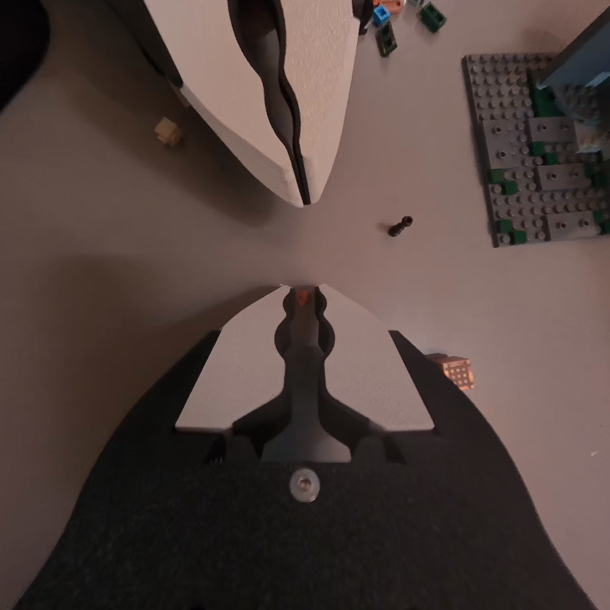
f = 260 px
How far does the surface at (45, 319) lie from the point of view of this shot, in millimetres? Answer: The surface at (45, 319) lies at roughly 133 mm from the camera.
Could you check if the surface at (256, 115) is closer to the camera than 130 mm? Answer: yes
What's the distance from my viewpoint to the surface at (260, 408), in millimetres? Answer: From the lens, the surface at (260, 408) is about 68 mm away.
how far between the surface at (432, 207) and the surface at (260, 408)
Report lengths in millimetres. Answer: The distance from the surface at (432, 207) to the surface at (260, 408) is 157 mm.
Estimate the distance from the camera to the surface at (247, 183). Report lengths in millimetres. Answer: From the look of it, the surface at (247, 183) is 149 mm from the camera.
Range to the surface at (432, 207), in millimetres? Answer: The distance between the lens and the surface at (432, 207) is 160 mm.
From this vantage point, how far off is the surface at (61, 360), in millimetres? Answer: From the viewpoint of this photo, the surface at (61, 360) is 133 mm away.
